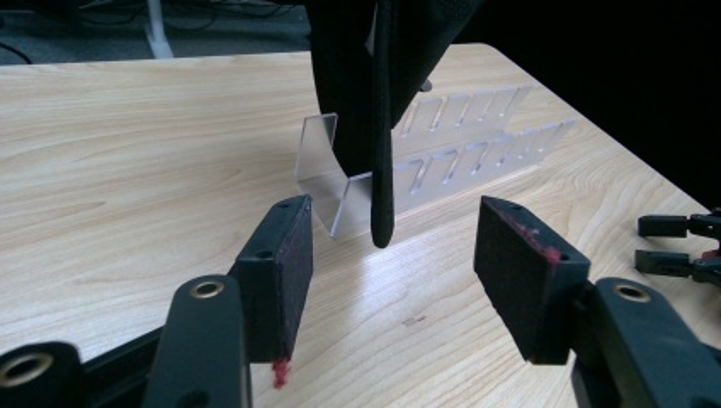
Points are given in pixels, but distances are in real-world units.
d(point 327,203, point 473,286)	137 millimeters
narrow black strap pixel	383,170
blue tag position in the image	No blue tag in view
